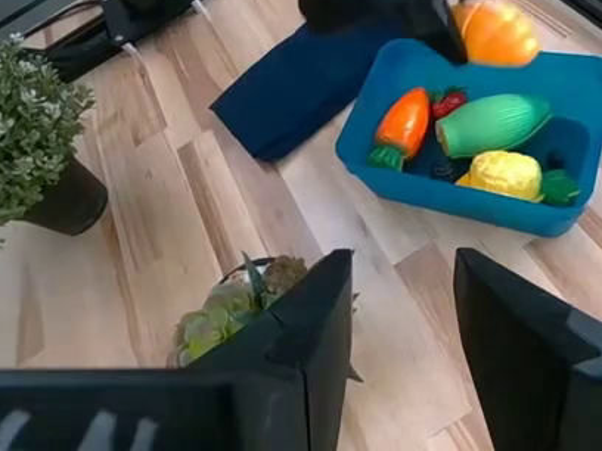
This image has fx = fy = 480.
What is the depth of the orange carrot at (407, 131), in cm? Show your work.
Physical size ≈ 3.8 cm
Endpoints: (383, 119), (422, 139)
Size in pixels = √((422 - 383)² + (139 - 119)²) = 44 px
Depth = focal length × physical size / size in pixels = 480 × 3.8 / 44 = 41.5 cm
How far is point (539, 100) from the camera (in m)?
0.38
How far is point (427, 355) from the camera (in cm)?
34.4
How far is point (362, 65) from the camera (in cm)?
49.1
